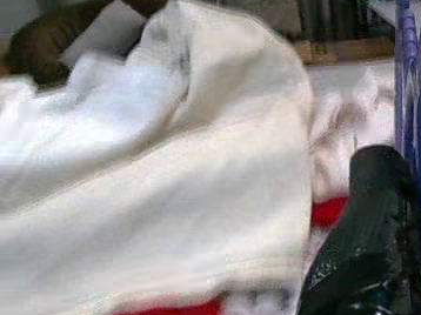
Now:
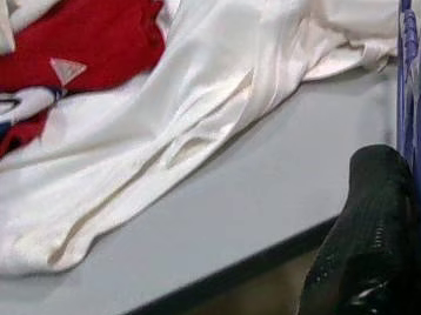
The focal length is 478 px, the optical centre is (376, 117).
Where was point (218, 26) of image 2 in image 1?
out of view
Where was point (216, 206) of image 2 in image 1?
out of view
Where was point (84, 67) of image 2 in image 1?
hidden
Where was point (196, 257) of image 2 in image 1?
out of view
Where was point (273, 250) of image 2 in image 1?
out of view
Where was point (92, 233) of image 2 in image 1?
out of view
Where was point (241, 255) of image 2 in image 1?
out of view
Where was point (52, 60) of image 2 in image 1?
hidden
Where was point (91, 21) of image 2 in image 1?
hidden
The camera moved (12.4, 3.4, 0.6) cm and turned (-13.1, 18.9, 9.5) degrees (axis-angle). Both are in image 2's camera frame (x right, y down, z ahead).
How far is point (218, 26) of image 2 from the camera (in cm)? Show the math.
Match in image 1: out of view, so can't triangulate
Depth ≈ 33.5 cm
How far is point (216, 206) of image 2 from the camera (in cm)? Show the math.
Match in image 1: out of view, so can't triangulate
Depth ≈ 25.0 cm
